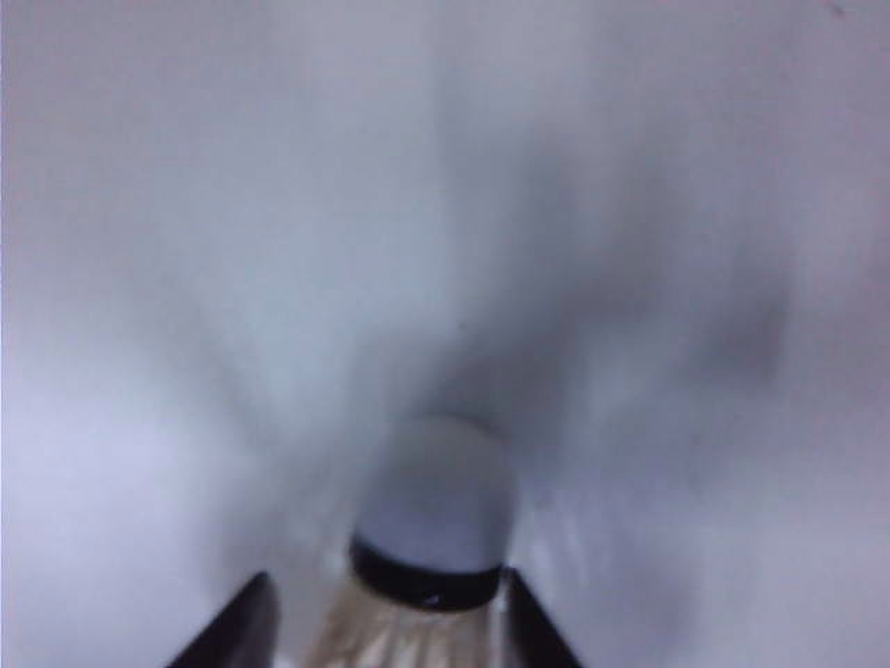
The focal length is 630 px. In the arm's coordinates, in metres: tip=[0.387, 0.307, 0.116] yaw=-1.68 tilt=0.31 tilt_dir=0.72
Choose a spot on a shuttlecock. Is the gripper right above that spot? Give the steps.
Shuttlecock: at (440, 500)
Going straight down, the gripper lands at: (427, 508)
Offset right in the picture ~ 0.002 m
Offset up in the picture ~ 0.002 m
Picture right, in the arm's axes = (cos(yaw), sin(yaw)) = (cos(-1.68), sin(-1.68)) = (-0.109, -0.994)
Picture up, in the arm's axes = (-sin(yaw), cos(yaw)) = (0.994, -0.109)
Move = offset right * picture right + offset up * picture up = 0.002 * (-0.109, -0.994) + 0.002 * (0.994, -0.109) = (0.002, -0.002) m
New position = tip + move = (0.387, 0.307) + (0.002, -0.002) = (0.389, 0.305) m
Length of the move = sqrt(0.002**2 + (-0.002)**2) = 0.003 m
Lined up (within 0.02 m)? 0.003 < 0.02, so yes
